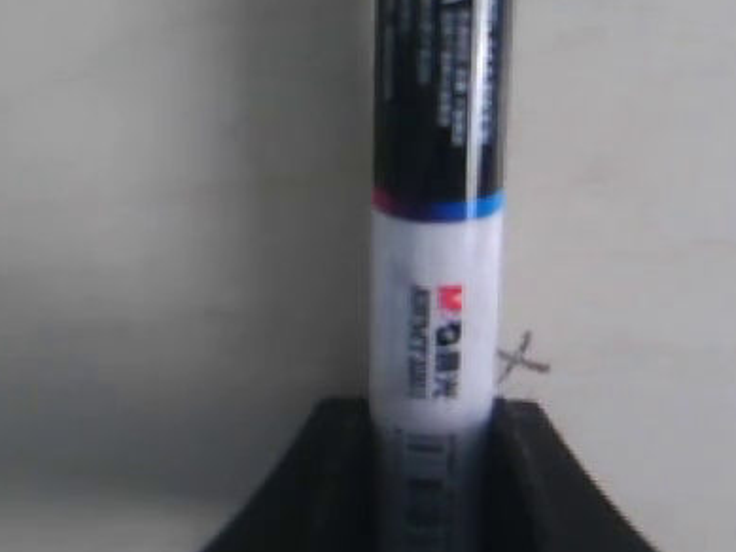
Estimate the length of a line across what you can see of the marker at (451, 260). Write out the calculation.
Physical size: about 1.4 cm
Endpoints: (370, 258), (499, 262)
Size in pixels = sqrt((499 - 370)^2 + (262 - 258)^2) = 129 px
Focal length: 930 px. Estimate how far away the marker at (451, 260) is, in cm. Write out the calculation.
Distance = focal length * physical size / size in pixels = 930 * 1.4 / 129 = 10.1 cm
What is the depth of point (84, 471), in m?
0.12
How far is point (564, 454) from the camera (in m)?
0.10
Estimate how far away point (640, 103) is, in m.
0.12
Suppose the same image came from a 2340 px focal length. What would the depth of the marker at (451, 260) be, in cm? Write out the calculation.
Distance = focal length * physical size / size in pixels = 2340 * 1.4 / 129 = 25.4 cm
